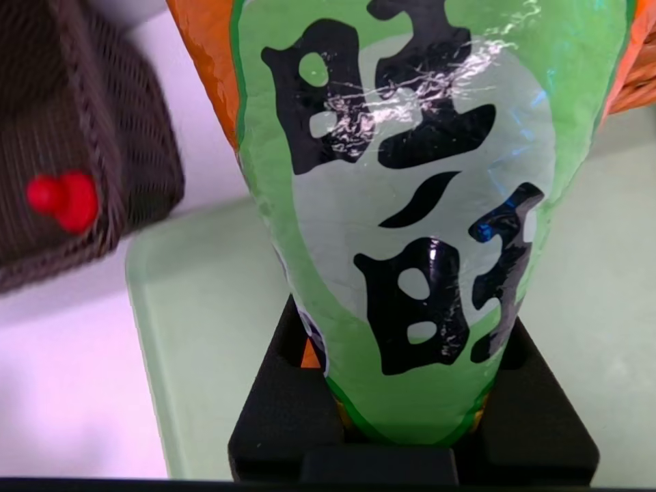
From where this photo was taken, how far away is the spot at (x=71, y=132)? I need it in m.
0.381 metres
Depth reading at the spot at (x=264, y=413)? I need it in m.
0.068 metres
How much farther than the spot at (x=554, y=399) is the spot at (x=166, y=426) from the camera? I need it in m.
0.293 metres
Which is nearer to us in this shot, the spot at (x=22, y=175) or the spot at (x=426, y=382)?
the spot at (x=426, y=382)
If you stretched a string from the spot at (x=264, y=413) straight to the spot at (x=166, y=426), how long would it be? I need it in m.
0.338 metres
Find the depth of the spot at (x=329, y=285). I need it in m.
0.058 metres
